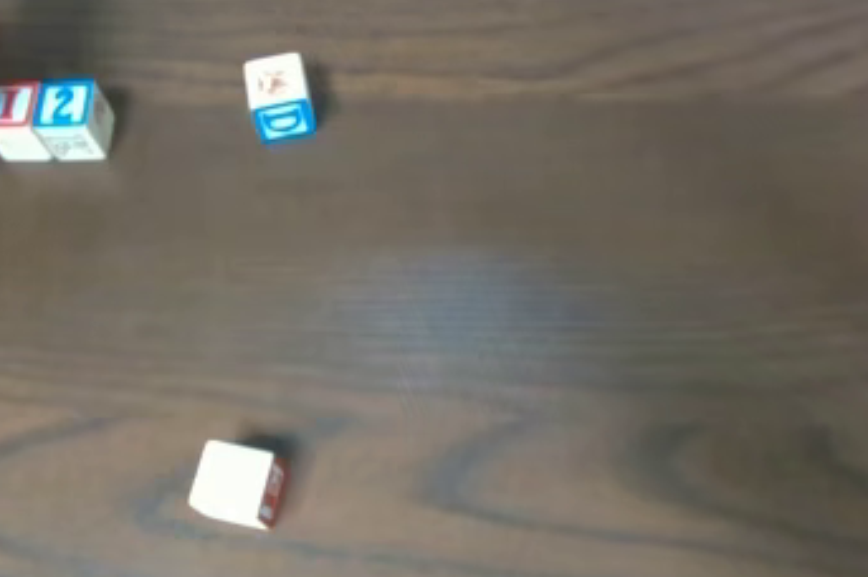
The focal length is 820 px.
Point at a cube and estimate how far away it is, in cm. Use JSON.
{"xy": [236, 492], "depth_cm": 35.2}
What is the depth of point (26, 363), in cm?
41.2
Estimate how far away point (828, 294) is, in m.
0.390
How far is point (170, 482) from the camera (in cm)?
38.6
